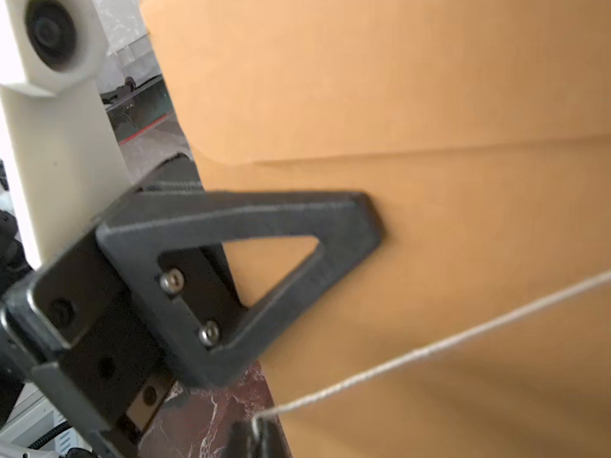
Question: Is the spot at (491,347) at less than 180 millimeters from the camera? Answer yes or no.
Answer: Yes.

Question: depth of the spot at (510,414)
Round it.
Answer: Maybe 14 centimeters.

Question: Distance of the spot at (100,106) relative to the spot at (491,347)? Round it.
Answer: Somewhere around 14 centimeters.

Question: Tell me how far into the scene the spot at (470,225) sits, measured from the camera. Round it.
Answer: I'd say 11 centimeters.

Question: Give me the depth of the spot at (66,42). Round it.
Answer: That's 12 centimeters.

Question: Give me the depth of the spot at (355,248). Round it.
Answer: Close to 11 centimeters.

